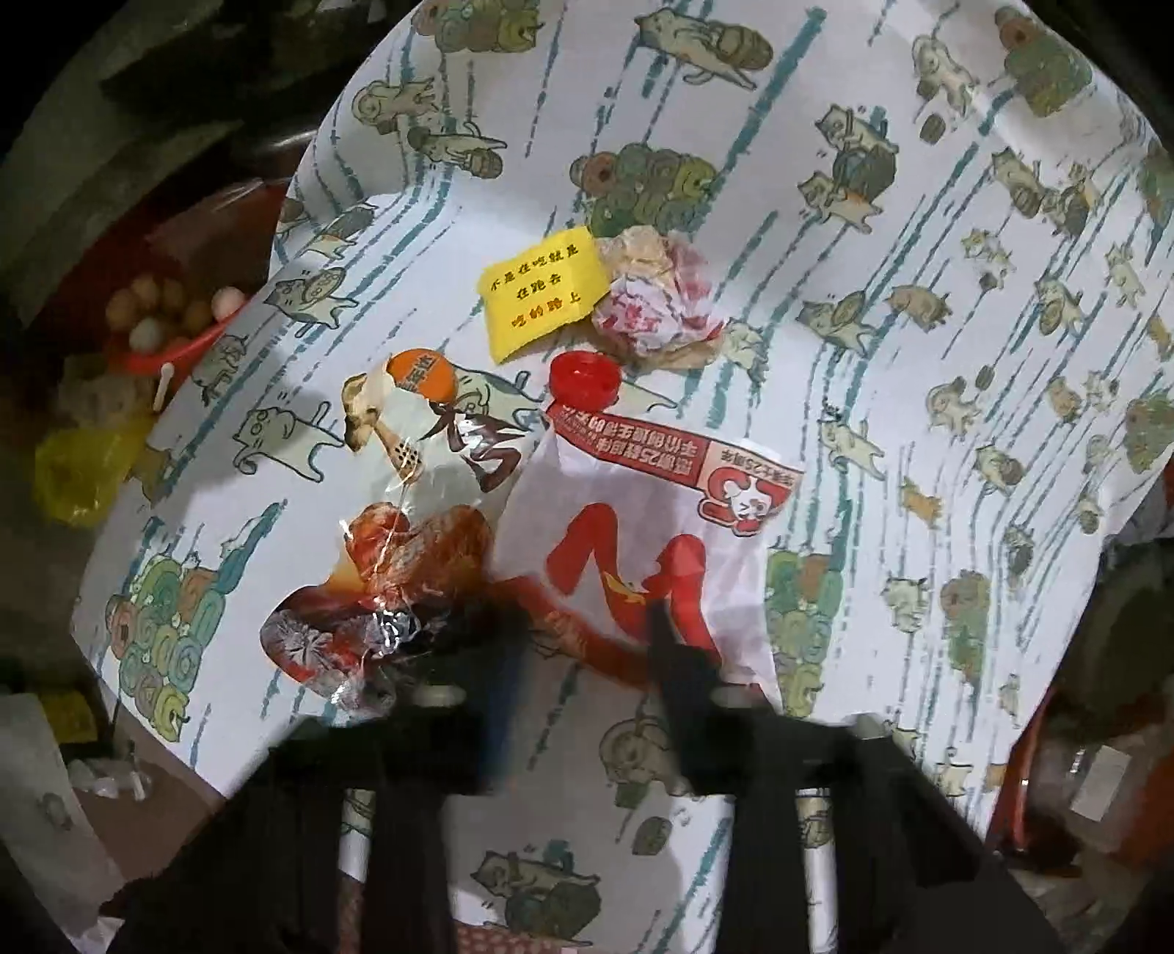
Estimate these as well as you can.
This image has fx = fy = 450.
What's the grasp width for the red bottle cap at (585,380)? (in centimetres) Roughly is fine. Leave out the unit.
3
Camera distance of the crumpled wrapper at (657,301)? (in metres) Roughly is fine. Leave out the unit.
0.16
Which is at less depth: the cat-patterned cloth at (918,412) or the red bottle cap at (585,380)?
red bottle cap
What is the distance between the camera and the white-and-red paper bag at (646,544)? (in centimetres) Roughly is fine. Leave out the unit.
16
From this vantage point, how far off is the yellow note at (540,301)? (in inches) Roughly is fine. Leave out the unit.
7
